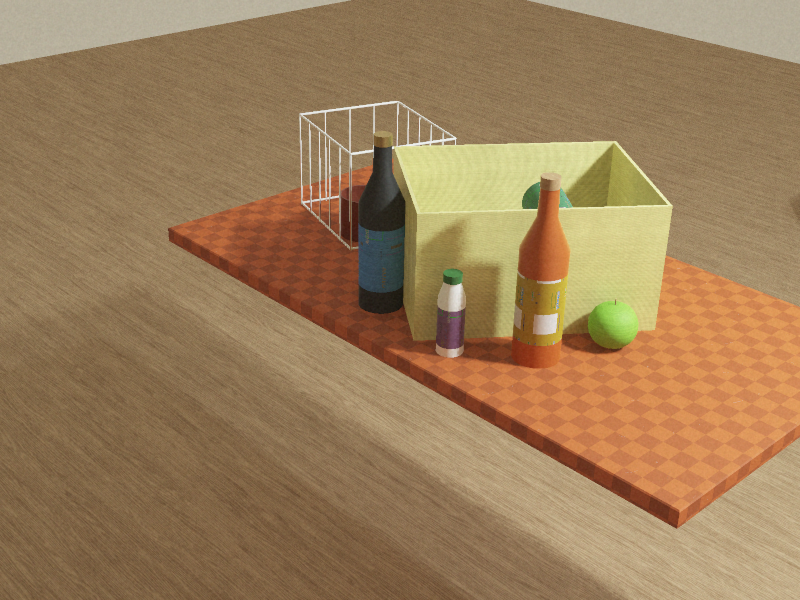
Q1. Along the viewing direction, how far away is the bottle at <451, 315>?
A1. 171 cm

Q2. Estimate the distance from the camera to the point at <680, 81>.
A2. 584 cm

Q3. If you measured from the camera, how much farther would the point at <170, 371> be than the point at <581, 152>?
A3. 117 cm

